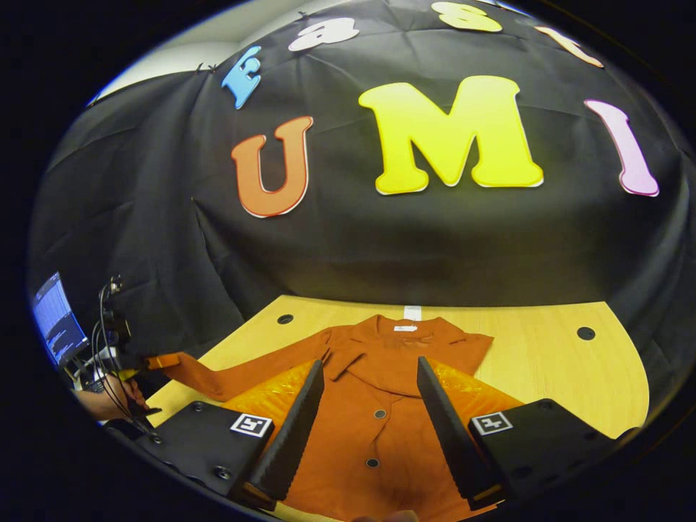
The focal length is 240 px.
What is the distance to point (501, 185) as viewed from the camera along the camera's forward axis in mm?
368

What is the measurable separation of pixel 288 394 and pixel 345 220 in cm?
49.6

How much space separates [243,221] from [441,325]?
670 mm

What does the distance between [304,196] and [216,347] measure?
0.570 m

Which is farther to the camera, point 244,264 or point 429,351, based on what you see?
point 244,264

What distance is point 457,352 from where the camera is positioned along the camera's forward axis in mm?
407

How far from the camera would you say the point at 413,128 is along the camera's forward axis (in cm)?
39.8

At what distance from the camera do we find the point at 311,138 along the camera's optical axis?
0.505m

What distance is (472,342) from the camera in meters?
0.422

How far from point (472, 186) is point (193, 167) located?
0.918 m

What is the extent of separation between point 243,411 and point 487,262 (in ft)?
1.769

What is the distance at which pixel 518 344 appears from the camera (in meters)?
0.384

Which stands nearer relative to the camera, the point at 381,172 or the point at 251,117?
the point at 381,172

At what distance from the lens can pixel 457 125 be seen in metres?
0.354

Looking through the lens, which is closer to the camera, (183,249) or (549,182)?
(549,182)

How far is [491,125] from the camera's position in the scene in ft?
1.057

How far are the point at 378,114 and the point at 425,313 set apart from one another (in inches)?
22.92

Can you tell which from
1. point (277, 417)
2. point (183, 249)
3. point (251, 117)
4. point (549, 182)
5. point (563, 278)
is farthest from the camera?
point (183, 249)

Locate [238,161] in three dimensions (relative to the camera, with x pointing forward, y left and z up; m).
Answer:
(0.614, 0.351, 0.354)

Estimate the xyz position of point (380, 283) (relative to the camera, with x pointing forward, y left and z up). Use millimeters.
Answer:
(635, -89, -72)

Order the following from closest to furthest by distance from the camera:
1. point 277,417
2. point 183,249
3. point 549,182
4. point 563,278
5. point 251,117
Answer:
point 277,417, point 549,182, point 563,278, point 251,117, point 183,249

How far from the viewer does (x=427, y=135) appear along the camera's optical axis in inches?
15.45

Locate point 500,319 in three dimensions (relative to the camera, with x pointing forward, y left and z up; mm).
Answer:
(485, -387, -169)
